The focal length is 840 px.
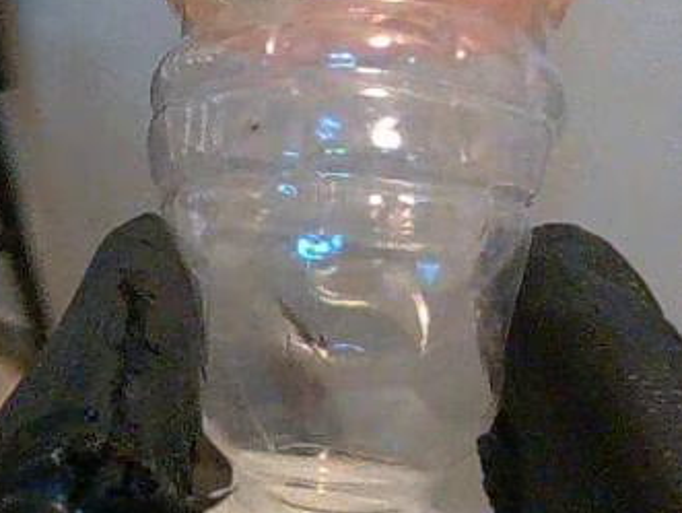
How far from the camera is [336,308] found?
8.1 centimetres

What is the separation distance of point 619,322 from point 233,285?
0.035 meters

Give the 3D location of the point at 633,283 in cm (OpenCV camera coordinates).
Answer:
(2.7, 0.2, 8.0)

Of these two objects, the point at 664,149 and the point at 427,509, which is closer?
the point at 427,509

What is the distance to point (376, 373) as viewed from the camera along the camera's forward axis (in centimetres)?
8.3

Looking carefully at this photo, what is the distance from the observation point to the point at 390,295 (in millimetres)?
81

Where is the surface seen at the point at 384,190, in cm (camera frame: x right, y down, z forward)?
(0.4, -0.6, 7.9)

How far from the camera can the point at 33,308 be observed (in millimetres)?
780

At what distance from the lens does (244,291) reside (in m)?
0.082

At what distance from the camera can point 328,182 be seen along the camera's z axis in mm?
79

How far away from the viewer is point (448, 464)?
0.284 feet

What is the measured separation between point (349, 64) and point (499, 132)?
0.016 m

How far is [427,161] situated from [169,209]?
28 millimetres

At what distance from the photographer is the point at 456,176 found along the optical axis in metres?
0.081

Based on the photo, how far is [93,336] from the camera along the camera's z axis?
7.2 cm

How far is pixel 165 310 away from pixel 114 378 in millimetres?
12

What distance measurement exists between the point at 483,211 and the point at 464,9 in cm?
2.0

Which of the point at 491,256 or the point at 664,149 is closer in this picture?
the point at 491,256

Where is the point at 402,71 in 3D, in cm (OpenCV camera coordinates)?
(0.6, -1.8, 8.0)
